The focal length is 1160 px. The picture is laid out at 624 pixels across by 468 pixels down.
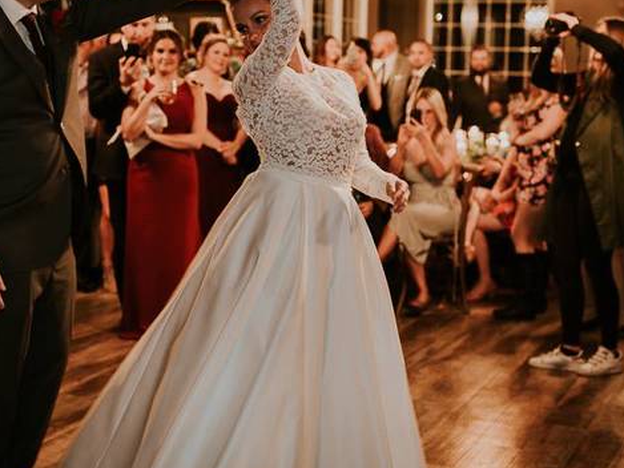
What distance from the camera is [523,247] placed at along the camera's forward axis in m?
6.46

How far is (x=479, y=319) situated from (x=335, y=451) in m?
3.75

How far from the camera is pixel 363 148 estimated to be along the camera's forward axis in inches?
128

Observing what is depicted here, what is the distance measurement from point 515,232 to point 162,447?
13.0 feet

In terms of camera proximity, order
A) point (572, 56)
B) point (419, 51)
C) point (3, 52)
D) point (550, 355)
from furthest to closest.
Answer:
point (572, 56) > point (419, 51) > point (550, 355) > point (3, 52)

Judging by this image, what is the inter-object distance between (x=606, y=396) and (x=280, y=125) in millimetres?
2556

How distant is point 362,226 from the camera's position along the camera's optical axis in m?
3.06

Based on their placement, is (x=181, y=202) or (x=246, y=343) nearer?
(x=246, y=343)

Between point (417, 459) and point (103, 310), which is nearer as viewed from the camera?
point (417, 459)

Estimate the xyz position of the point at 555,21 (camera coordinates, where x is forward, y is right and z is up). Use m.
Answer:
(5.01, 1.05, 0.91)

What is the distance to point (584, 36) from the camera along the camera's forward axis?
4.97 m

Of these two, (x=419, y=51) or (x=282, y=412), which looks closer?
(x=282, y=412)

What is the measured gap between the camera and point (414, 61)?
372 inches

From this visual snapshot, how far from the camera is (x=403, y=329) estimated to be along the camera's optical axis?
248 inches

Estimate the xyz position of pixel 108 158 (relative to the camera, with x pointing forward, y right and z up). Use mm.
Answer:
(6404, -1131, 417)

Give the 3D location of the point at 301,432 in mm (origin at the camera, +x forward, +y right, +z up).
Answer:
(2819, -26, -480)

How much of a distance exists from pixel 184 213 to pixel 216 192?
36cm

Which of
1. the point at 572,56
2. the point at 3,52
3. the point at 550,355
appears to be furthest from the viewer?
the point at 572,56

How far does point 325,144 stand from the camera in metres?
3.05

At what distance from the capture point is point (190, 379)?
9.60 feet

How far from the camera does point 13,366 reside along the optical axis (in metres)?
2.86

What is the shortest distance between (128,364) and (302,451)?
655mm

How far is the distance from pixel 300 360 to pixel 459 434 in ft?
5.45
